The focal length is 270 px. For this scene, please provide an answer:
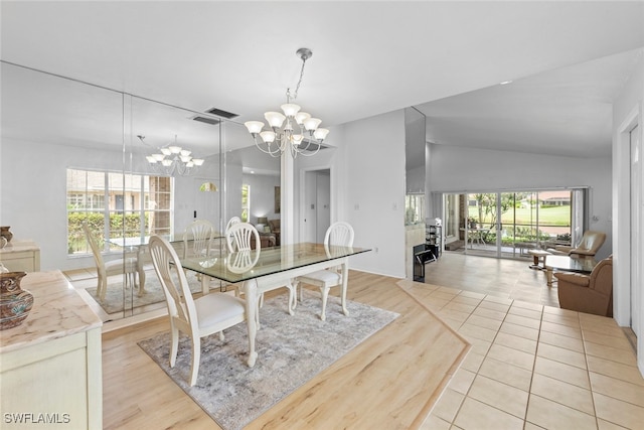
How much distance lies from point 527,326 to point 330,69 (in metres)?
3.22

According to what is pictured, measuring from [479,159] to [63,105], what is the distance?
8.68 metres

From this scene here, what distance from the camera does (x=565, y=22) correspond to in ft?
5.76

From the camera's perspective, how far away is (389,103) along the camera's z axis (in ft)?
10.5

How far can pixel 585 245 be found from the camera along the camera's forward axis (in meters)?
5.68

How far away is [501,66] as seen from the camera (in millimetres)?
2338

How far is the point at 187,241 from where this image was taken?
348 centimetres

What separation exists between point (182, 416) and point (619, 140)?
4.43 metres

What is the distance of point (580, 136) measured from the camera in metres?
4.74

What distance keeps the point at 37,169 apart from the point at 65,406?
93.6 inches

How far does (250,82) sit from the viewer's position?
266 centimetres

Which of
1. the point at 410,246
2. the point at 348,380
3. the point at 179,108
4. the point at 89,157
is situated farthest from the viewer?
the point at 410,246

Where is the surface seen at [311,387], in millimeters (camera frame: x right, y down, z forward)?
(-72, 1180, 1853)

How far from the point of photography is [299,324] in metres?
2.78

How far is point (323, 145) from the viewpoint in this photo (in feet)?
17.5

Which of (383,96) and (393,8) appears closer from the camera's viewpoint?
(393,8)

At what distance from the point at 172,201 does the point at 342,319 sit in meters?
2.53

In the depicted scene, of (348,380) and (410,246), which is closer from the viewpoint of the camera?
(348,380)

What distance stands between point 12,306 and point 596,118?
5.96 meters

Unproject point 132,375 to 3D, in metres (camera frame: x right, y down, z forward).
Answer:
(-1.39, 1.17, 1.98)

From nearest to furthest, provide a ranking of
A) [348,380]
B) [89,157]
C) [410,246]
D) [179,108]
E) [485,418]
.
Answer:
1. [485,418]
2. [348,380]
3. [89,157]
4. [179,108]
5. [410,246]

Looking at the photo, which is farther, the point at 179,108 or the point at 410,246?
the point at 410,246

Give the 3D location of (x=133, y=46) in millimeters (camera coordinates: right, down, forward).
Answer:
(-1441, -1283, 2062)
